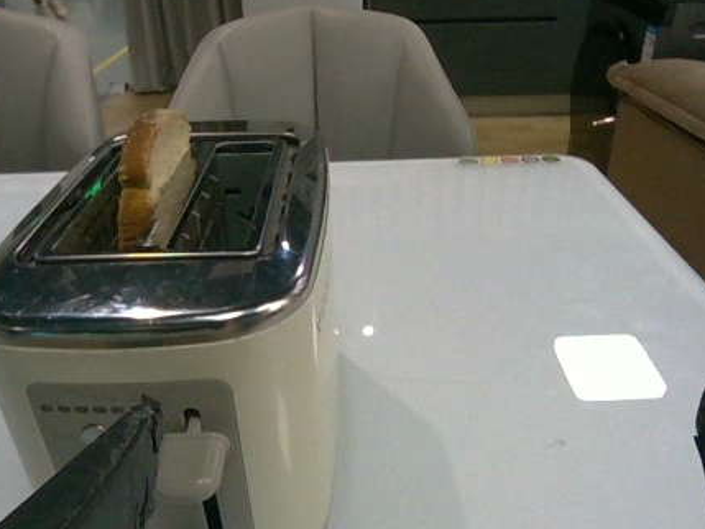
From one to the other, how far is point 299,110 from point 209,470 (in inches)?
34.48

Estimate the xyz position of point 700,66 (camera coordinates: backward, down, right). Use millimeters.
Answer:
(-1484, -452, 794)

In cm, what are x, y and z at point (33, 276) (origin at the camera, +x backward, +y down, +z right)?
(-27.2, 0.5, -13.4)

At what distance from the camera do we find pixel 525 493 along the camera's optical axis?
0.410 metres

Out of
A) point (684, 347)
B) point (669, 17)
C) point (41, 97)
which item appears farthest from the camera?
point (669, 17)

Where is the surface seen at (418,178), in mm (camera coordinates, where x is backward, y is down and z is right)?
(-829, -109, 83)

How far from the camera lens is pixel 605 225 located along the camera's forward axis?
2.348 feet

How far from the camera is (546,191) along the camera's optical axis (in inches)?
31.16

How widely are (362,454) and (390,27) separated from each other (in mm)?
773

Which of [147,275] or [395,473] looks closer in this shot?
[147,275]

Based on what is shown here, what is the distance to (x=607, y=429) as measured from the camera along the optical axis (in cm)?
45.6

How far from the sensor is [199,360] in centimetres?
25.0

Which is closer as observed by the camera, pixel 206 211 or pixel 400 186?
pixel 206 211

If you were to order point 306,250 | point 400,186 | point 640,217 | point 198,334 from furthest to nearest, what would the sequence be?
point 400,186 → point 640,217 → point 306,250 → point 198,334

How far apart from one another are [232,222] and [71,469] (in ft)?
1.165

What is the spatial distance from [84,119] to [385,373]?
714 millimetres

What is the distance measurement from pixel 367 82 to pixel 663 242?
536 mm

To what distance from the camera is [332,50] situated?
1.036 m

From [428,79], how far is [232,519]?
0.828m

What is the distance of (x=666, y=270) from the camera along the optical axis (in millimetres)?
637

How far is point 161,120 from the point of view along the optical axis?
345mm

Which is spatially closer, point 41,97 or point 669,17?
point 41,97

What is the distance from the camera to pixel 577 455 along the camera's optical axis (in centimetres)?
43.6
